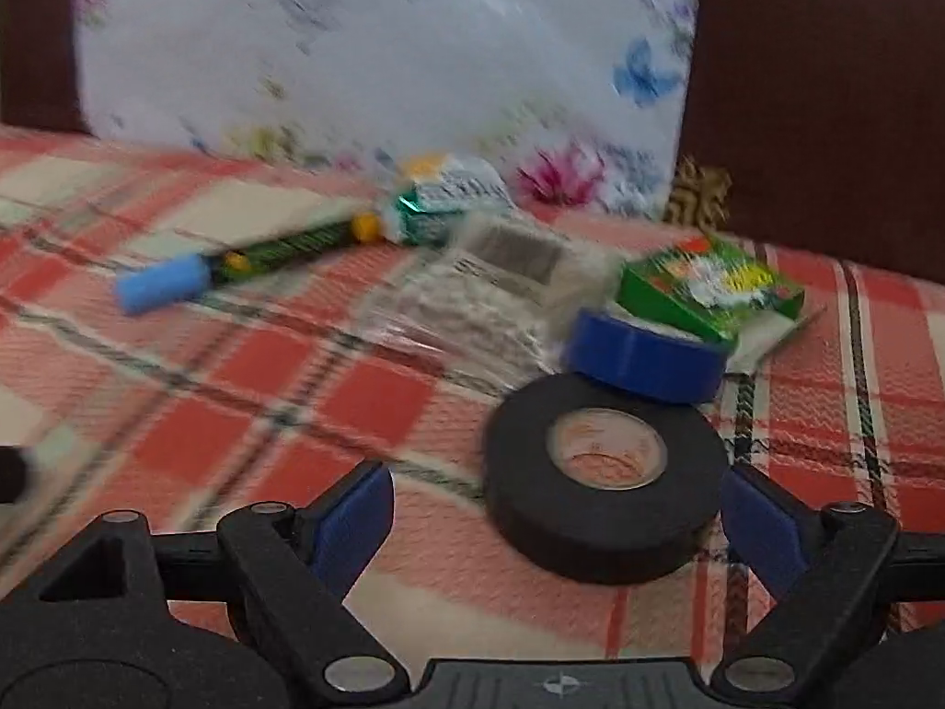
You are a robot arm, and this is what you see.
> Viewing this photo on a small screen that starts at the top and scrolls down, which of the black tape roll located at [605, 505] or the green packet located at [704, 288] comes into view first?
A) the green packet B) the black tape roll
A) the green packet
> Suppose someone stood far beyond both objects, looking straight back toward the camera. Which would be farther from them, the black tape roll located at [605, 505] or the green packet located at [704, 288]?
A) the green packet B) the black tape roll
B) the black tape roll
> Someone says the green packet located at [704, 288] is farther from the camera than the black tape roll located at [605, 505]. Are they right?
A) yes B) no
A) yes
